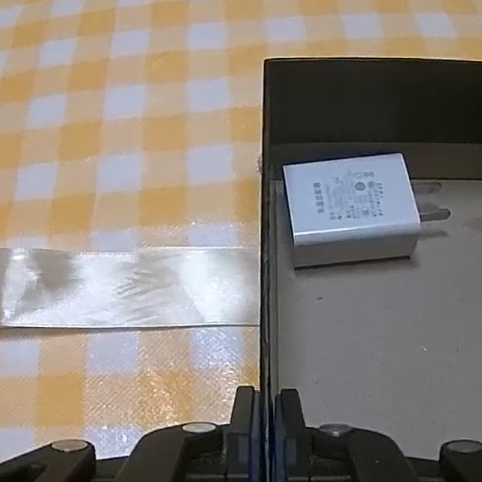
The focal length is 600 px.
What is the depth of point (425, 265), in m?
0.227
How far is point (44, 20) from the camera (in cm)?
29.9
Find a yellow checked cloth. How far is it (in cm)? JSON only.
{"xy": [71, 93], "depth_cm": 27.4}
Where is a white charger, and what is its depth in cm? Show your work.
Position in the image: (355, 208)
Edges: (289, 216), (416, 203)
Size in pixels = √((416 − 289)² + (216 − 203)²) = 128 px
Real size ≈ 4.7 cm
Depth = focal length × real size / size in pixels = 600 × 4.7 / 128 = 22.0 cm
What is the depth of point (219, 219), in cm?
24.1
